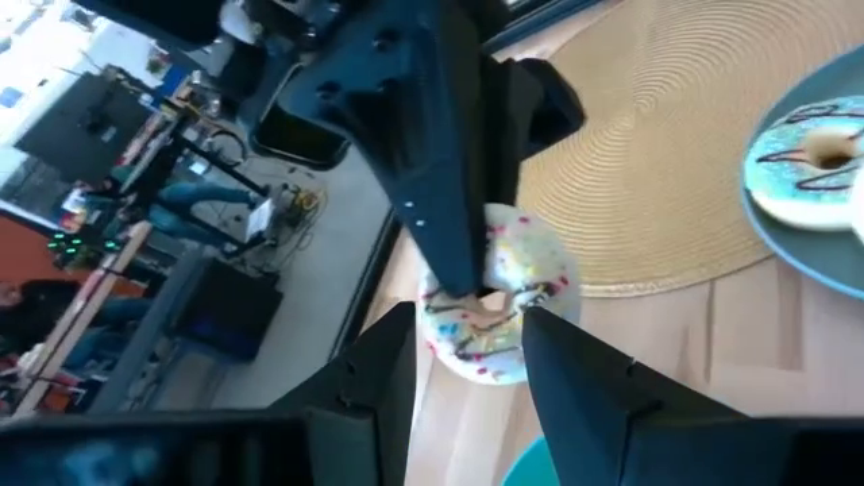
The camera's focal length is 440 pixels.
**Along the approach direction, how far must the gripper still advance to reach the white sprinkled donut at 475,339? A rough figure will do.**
Estimated 1 centimeter.

